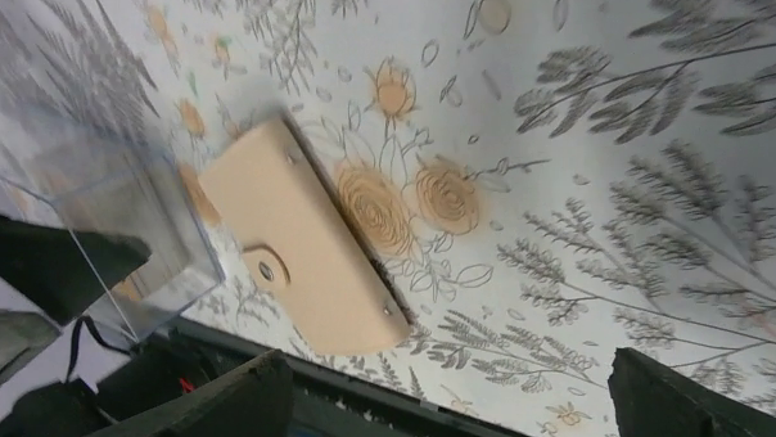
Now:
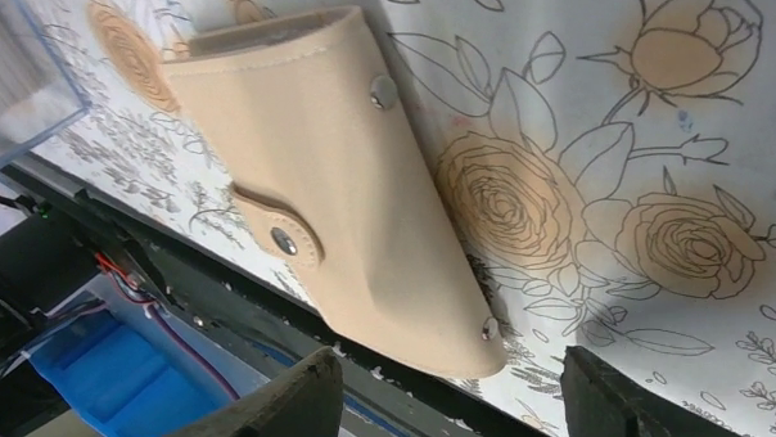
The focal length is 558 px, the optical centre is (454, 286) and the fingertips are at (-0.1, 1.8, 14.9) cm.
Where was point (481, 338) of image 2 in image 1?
[384, 314]
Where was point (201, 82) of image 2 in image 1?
[215, 177]
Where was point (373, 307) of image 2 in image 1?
[324, 314]
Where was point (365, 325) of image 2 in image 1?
[324, 333]
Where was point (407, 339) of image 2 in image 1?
[346, 332]
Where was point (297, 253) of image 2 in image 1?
[274, 278]
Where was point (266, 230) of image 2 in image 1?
[257, 267]
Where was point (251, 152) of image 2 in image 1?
[239, 214]
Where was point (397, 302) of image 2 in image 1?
[334, 304]
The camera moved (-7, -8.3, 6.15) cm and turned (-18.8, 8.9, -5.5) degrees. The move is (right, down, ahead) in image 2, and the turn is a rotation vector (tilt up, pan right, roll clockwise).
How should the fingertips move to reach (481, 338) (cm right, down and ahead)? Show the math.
Match in image 1: (384, 314)
Lens distortion: small
With the camera's turn undone = (384, 314) rotated by (18.8, -8.9, 5.5) degrees = (295, 112)
Parallax in y = 112 - 338 = -226 px
Pixels from centre = 112 - 286 = -174 px
Depth = (focal length * move down - pixels from centre * move ahead) / parallax = (558 * (-8.3) - (-174) * 6.15) / (-226) = (-4631.4 - (-1070.1)) / (-226) = -3561.3 / (-226) = 15.8 cm
Right of the camera = (x - centre x) * depth / focal length = (481 - 454) * 15.8 / 558 = 0.8 cm
Down from the camera = (y - centre y) * depth / focal length = (338 - 286) * 15.8 / 558 = 1.5 cm
Offset = (right, down, depth) - fingertips = (0.8, 1.5, 15.8) - (-0.1, 1.8, 14.9) = (0.9, -0.3, 0.9) cm
Between the fingers? maybe
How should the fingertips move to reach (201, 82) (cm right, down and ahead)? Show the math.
Match in image 1: (215, 177)
Lens distortion: small
With the camera's turn undone = (215, 177) rotated by (18.8, -8.9, 5.5) degrees = (82, -91)
Parallax in y = -91 - 82 = -173 px
Pixels from centre = -91 - 286 = -377 px
Depth = (focal length * move down - pixels from centre * move ahead) / parallax = (558 * (-8.3) - (-377) * 6.15) / (-173) = (-4631.4 - (-2318.55)) / (-173) = -2312.85 / (-173) = 13.4 cm
Right of the camera = (x - centre x) * depth / focal length = (201 - 454) * 13.4 / 558 = -6.1 cm
Down from the camera = (y - centre y) * depth / focal length = (82 - 286) * 13.4 / 558 = -4.9 cm
Offset = (right, down, depth) - fingertips = (-6.1, -4.9, 13.4) - (-0.1, 1.8, 14.9) = (-6.0, -6.7, -1.5) cm
Between the fingers? no
